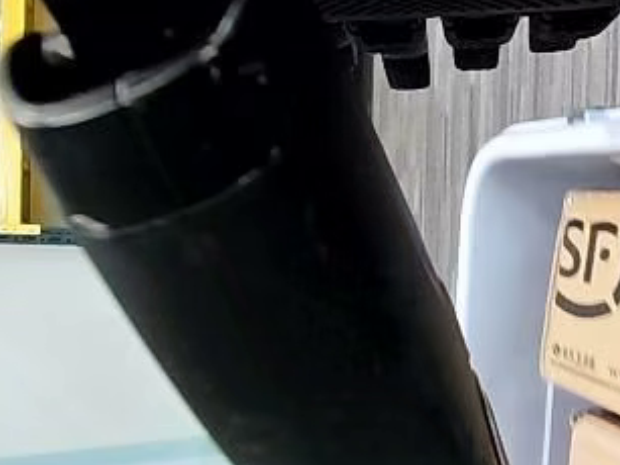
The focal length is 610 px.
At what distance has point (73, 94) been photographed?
0.064 metres

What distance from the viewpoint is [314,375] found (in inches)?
3.05

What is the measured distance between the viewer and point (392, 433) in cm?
8.4

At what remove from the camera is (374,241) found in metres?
0.074

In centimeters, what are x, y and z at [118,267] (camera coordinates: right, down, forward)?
(-2.0, 0.4, 7.0)

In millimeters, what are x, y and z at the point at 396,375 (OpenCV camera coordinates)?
(12, 19, 81)

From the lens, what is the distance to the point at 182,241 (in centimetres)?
6.6

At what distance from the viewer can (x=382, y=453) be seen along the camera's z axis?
8.5 centimetres

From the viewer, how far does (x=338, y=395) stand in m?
0.079

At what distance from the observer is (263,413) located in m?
0.080

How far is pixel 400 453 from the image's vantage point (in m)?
0.085

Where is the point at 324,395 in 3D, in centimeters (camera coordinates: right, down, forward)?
(0.2, 2.1, 7.9)
